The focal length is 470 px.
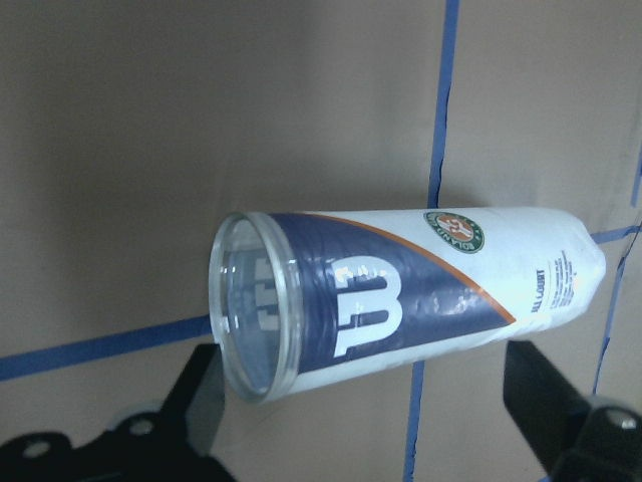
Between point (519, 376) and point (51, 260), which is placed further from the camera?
point (51, 260)

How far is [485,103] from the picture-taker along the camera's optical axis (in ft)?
0.81

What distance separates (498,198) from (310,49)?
0.484 ft

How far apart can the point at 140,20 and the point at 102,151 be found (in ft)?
0.14

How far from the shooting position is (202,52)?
0.537 ft

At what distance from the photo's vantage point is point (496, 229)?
0.653 ft

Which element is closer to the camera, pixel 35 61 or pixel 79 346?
pixel 35 61

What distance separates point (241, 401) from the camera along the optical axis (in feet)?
0.68

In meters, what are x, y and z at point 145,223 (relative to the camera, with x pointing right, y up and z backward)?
(-0.065, 0.006, -0.167)

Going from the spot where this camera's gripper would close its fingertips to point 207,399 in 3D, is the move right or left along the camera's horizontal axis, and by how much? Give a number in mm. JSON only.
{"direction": "left", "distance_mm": 44}

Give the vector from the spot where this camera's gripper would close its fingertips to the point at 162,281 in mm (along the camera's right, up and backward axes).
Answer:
(-74, 23, -17)

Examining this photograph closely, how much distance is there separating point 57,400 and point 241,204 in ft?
0.31

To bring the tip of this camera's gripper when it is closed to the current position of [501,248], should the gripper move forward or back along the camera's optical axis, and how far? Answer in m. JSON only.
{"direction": "forward", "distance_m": 0.034}

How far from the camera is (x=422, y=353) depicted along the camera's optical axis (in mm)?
173

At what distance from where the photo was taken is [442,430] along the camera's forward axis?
30.1cm

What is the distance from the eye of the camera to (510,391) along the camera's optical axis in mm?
141

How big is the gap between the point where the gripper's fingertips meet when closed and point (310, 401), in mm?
85

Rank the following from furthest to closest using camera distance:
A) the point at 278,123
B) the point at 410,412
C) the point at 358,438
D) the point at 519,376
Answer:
the point at 410,412 > the point at 358,438 > the point at 278,123 > the point at 519,376

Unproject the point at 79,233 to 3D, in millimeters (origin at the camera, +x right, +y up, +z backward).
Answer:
(-83, 2, -156)

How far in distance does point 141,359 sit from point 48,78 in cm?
10.3

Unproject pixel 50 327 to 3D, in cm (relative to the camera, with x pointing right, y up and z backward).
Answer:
(-9.4, -3.0, -15.8)

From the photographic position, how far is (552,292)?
207mm

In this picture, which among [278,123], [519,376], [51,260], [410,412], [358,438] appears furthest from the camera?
[410,412]

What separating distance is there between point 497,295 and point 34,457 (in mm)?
156

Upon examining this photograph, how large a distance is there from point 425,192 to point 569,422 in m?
0.15

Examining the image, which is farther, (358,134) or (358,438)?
(358,438)

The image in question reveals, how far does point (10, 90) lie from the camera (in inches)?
5.35
